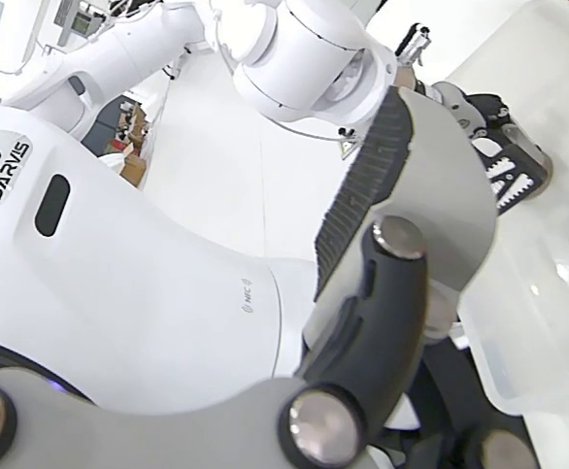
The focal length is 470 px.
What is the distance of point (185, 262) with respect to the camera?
49.8 cm

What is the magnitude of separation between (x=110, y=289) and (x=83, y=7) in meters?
5.898

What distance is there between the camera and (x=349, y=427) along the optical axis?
0.065 metres

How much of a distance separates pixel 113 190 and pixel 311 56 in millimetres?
250

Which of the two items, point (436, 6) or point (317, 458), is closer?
point (317, 458)

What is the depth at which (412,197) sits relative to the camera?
0.285 feet

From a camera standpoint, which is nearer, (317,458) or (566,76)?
(317,458)

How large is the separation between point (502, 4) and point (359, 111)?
1.161 ft

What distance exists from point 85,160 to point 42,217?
0.317 ft

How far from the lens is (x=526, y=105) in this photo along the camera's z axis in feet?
1.792

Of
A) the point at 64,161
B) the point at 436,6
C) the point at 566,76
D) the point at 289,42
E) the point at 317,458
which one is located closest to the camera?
the point at 317,458

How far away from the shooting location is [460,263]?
0.289ft

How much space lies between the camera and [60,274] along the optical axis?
0.382 m

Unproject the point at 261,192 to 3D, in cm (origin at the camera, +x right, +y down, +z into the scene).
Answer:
(-18.9, -27.8, 350.2)

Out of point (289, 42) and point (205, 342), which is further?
point (205, 342)

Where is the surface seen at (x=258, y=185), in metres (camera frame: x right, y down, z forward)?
(-0.211, -0.330, 3.535)

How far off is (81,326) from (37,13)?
237.23 inches

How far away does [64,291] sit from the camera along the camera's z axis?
14.96 inches

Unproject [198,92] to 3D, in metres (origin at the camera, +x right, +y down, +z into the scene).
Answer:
(-0.900, -1.426, 4.726)

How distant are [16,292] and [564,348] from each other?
0.443 metres

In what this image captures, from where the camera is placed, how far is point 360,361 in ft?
0.238

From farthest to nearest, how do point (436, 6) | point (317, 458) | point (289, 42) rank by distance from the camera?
point (436, 6)
point (289, 42)
point (317, 458)

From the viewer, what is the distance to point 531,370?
47.6 cm
